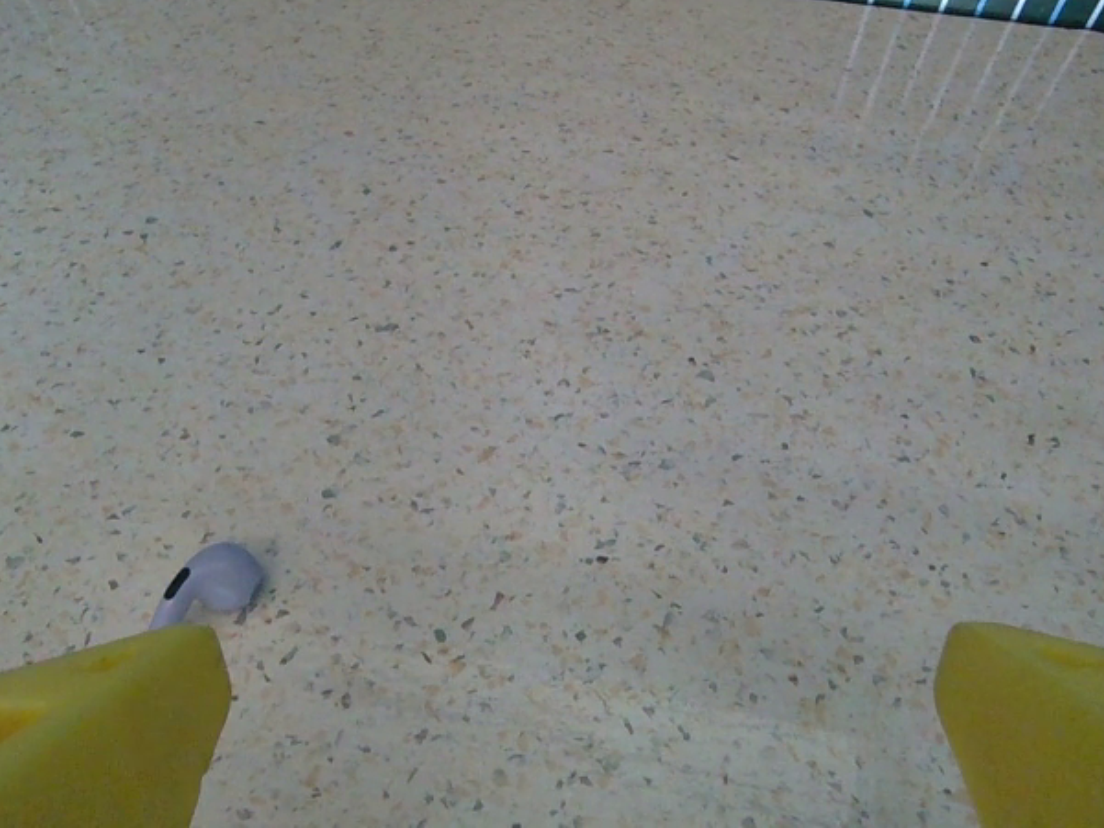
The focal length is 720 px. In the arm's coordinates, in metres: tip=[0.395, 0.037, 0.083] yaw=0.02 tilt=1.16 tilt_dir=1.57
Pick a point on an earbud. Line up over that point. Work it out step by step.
Earbud: pixel (221, 579)
Spot straight below the gripper: (566, 787)
Error right in the image ≈ -0.081 m
Error up in the image ≈ 0.043 m
Image right, in the arm's axes = (cos(yaw), sin(yaw)) = (cos(0.02), sin(0.02)) = (1.000, 0.020)
Image up, in the arm's axes = (-sin(yaw), cos(yaw)) = (-0.020, 1.000)
Move = error right · image right + error up · image up = -0.081 · (1.000, 0.020) + 0.043 · (-0.020, 1.000) = (-0.082, 0.041) m
New position = tip + move = (0.395, 0.037) + (-0.082, 0.041) = (0.313, 0.078) m
Length of the move = √((-0.082)² + 0.041²) = 0.092 m
Lined up before moving (within 0.02 m)? 0.092 ≥ 0.02, so no
